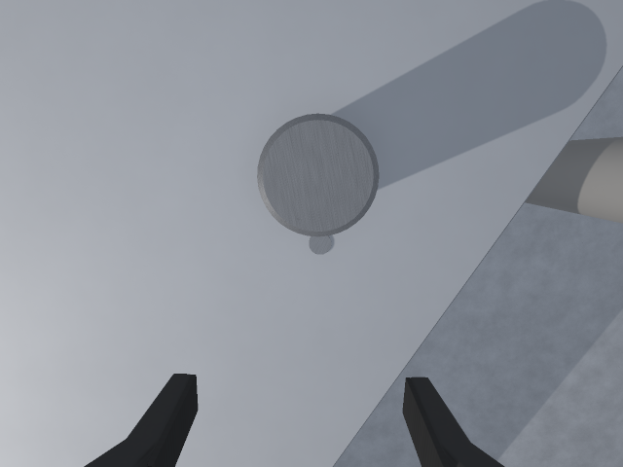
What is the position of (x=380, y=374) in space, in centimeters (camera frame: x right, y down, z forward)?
(6.8, 14.0, 36.8)

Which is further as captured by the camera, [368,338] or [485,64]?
[368,338]

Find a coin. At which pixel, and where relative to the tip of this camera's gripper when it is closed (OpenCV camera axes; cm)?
[319, 244], offset (1.0, -3.0, 24.6)

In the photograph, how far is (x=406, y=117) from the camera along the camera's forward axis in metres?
0.32

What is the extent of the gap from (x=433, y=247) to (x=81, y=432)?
40.2 centimetres

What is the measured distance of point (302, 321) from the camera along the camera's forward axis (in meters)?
0.36

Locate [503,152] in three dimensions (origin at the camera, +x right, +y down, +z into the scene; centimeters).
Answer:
(16.8, -7.1, 32.5)

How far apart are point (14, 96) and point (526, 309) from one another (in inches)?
46.61

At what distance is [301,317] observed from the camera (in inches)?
14.05

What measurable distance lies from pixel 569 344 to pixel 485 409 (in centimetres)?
30.8

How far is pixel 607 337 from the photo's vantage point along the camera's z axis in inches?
42.11

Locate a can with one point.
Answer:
(317, 175)

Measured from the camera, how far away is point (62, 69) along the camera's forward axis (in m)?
0.31

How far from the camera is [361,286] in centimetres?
35.0

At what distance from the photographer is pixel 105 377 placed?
1.217 feet

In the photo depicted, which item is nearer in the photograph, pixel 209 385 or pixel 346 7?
pixel 346 7

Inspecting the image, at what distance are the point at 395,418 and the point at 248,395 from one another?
0.91 m

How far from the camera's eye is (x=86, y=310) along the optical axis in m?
0.36
